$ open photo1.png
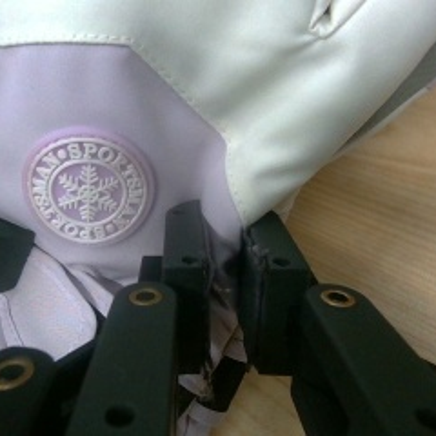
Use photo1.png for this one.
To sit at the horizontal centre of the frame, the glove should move right.
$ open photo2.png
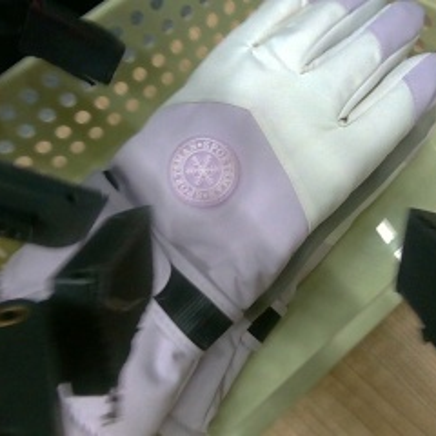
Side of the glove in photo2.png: right.
